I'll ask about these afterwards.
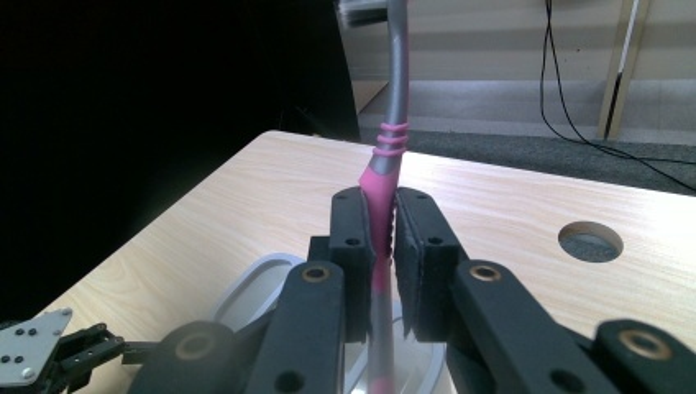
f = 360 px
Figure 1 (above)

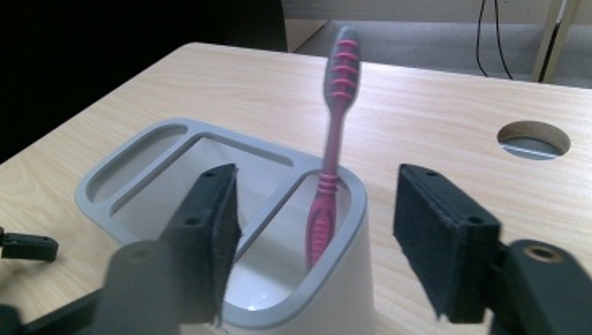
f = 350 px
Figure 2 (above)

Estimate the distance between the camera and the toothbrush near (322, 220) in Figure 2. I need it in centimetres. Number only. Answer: 14.6
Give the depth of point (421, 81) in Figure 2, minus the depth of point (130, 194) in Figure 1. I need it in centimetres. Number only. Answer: -59.5
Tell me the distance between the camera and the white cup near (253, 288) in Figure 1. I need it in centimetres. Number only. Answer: 25.9
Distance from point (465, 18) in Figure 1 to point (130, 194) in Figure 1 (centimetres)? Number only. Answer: 126.6
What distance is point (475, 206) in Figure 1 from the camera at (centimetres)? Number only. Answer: 39.7
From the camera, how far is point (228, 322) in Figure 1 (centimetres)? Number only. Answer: 24.3
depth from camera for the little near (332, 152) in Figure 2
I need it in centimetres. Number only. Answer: 14.4
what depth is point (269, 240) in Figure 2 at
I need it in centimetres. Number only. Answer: 25.0
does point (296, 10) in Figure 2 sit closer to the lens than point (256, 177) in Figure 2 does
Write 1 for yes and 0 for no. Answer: 0
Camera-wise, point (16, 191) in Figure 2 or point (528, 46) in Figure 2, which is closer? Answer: point (16, 191) in Figure 2
